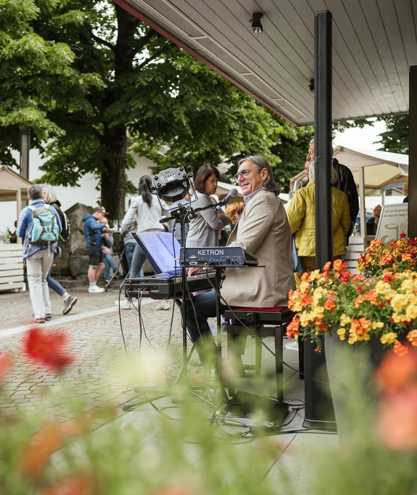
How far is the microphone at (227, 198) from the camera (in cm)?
386.3
